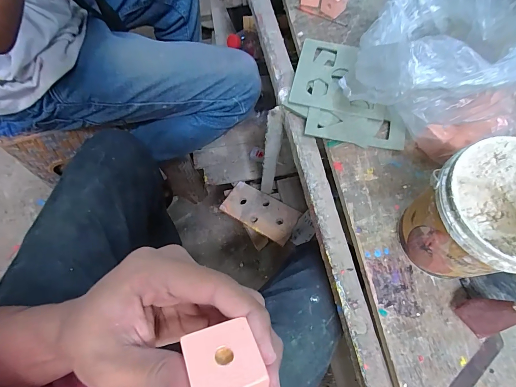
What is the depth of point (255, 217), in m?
0.71
